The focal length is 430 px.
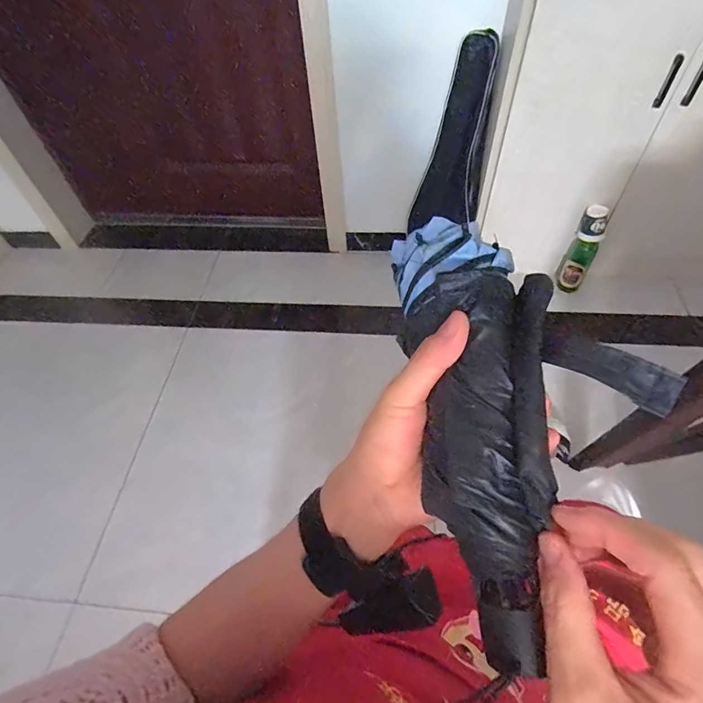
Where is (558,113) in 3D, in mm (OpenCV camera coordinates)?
(491, -563, 1015)

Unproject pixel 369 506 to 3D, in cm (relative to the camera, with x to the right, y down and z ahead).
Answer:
(1.1, 9.4, 26.1)

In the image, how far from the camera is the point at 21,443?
117.7 cm

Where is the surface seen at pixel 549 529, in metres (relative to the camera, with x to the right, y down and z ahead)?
(0.094, 0.085, 0.204)

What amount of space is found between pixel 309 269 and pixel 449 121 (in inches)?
30.40

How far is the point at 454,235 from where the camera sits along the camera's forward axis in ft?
0.83

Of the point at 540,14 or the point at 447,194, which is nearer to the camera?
the point at 540,14

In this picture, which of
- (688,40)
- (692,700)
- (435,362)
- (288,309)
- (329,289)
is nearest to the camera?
(692,700)

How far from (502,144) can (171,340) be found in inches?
43.69

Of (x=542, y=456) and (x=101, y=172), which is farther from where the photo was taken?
(x=101, y=172)

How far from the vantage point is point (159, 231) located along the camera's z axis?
165.4 centimetres

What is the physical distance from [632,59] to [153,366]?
55.36 inches

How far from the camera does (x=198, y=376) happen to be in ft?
4.15

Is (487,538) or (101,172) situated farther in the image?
(101,172)

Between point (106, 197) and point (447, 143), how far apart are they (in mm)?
1194

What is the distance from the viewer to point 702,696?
0.15 meters

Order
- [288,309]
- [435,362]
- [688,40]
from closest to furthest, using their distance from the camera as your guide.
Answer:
1. [435,362]
2. [688,40]
3. [288,309]

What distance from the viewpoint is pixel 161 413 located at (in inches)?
47.36

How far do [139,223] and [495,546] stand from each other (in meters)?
1.78

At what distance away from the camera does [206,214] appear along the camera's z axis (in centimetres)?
152.1

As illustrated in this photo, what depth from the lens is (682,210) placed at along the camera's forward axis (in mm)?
1206

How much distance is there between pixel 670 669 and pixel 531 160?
1185 millimetres

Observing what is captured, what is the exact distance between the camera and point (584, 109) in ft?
3.28
